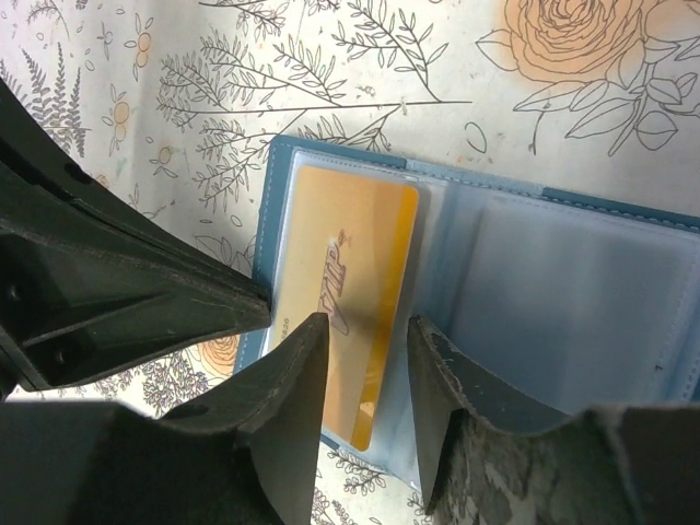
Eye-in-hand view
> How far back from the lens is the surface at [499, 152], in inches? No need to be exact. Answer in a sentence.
The surface at [499, 152] appears at a camera distance of 6 inches.
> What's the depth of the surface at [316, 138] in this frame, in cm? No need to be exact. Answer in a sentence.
The distance from the camera to the surface at [316, 138] is 18 centimeters.
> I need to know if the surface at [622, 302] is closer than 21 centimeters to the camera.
yes
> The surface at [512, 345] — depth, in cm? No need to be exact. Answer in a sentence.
The surface at [512, 345] is at a depth of 14 centimeters.
